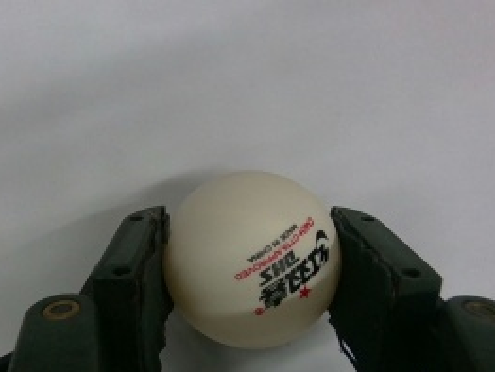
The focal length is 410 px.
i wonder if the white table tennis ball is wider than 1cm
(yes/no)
yes
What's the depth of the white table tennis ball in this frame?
6.8cm
